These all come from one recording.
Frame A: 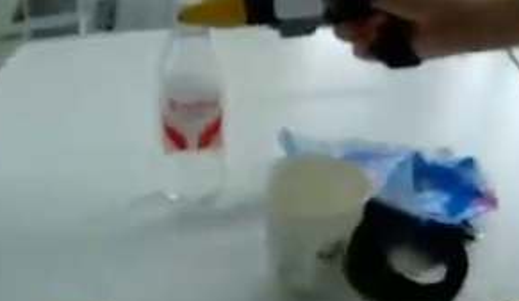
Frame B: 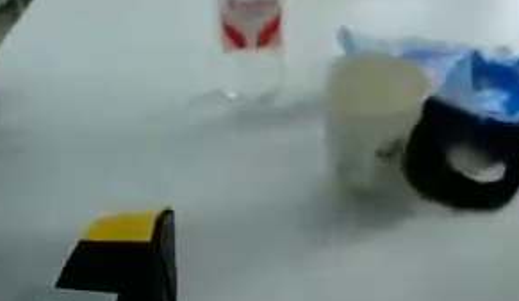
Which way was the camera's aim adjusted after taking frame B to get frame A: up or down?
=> up
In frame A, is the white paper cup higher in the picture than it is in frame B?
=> no
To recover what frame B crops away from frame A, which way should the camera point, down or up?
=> up
